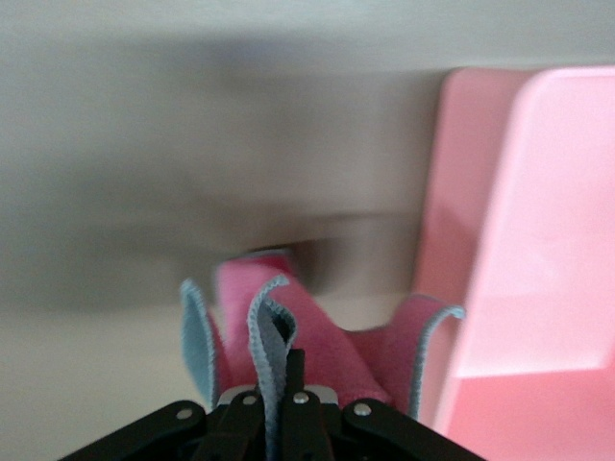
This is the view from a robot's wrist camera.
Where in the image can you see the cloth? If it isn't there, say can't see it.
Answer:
(x=332, y=336)
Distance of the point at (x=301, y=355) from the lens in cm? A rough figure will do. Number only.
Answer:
15
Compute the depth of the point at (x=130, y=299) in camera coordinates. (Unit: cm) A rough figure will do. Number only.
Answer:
31
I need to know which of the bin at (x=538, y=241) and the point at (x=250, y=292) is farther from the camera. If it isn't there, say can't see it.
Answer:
bin at (x=538, y=241)
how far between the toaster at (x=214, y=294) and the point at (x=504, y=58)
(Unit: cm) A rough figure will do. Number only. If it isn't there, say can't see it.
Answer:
can't see it
